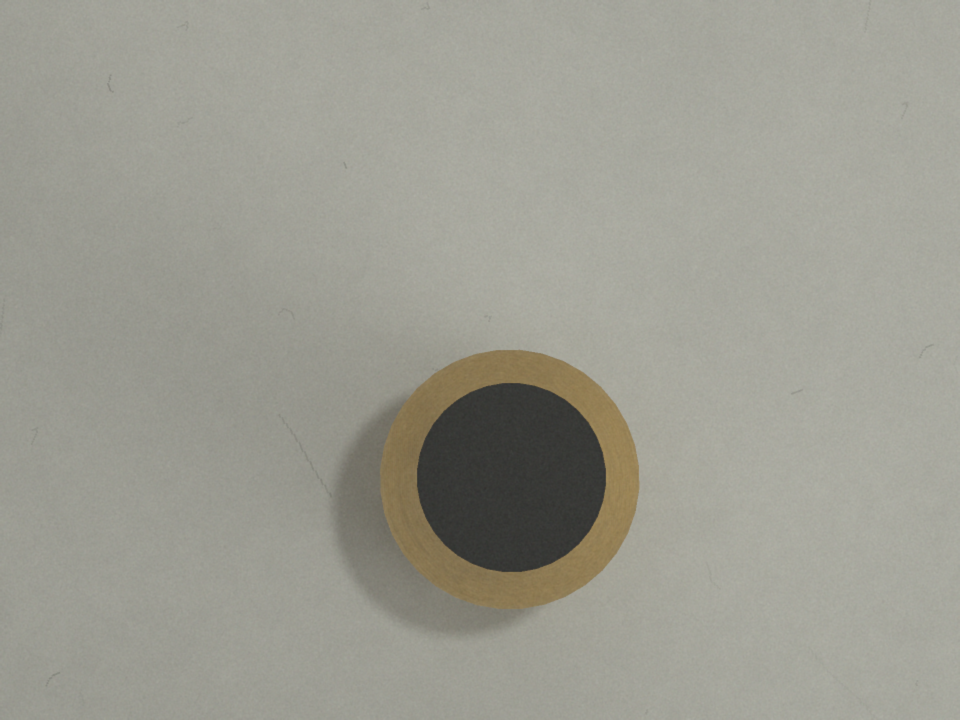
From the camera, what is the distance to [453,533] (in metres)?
0.458

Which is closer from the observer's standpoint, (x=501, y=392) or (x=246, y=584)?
(x=501, y=392)

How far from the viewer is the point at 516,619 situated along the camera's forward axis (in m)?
0.574

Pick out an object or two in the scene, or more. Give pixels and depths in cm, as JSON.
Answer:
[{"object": "bottle", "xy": [509, 479], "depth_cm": 45.9}]

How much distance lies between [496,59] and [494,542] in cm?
15.1

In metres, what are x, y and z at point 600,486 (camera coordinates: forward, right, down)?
(0.458, 0.019, 0.020)

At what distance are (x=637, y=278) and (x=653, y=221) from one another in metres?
0.012

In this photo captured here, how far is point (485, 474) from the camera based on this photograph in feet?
1.505

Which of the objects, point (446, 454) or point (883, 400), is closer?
point (446, 454)

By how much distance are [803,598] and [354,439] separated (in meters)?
0.094

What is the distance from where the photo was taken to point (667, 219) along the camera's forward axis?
0.578m

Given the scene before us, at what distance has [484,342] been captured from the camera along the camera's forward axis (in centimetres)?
57.7

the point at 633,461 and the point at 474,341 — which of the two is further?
the point at 474,341

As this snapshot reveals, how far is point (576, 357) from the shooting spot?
1.893 ft

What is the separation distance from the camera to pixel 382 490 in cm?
49.3

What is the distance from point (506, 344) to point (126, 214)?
80 millimetres

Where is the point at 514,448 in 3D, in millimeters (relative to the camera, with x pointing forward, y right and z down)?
(459, 5, 14)

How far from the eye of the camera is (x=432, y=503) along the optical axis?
458 mm
